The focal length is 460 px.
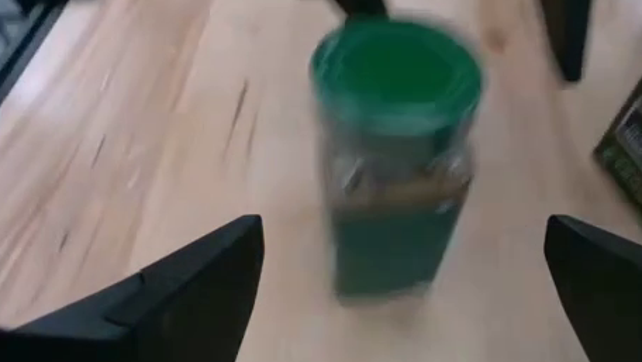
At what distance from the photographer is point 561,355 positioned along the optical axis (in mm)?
171

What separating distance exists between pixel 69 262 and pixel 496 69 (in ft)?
0.799

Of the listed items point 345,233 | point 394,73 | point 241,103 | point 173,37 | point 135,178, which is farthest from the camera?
point 173,37

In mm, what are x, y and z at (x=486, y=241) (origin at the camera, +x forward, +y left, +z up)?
(201, -75, -27)

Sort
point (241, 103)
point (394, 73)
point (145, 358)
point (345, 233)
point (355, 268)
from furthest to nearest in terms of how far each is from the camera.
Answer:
point (241, 103) > point (355, 268) > point (345, 233) > point (394, 73) > point (145, 358)

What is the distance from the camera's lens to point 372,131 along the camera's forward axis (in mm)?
109

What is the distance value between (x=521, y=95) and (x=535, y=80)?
17 mm

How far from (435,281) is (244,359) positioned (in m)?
0.083

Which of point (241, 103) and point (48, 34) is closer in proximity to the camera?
point (241, 103)

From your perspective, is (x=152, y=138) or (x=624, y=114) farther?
(x=152, y=138)

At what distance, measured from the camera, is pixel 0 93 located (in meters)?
0.271

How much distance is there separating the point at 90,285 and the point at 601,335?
0.189 m

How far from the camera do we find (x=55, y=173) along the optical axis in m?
0.235

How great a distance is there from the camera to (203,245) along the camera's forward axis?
8.9cm

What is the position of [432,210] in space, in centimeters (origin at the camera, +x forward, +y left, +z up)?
(13.2, -3.3, -0.9)

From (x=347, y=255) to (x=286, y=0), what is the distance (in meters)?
0.219

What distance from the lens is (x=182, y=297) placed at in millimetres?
71

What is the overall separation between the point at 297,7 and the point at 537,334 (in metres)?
0.245

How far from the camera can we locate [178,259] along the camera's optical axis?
0.083m

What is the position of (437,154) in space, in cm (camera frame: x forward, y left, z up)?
(11.5, -3.0, 0.7)

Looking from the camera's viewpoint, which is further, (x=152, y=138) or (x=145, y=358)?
(x=152, y=138)

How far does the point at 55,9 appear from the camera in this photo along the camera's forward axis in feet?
1.034

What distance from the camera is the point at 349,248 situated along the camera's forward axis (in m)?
0.153
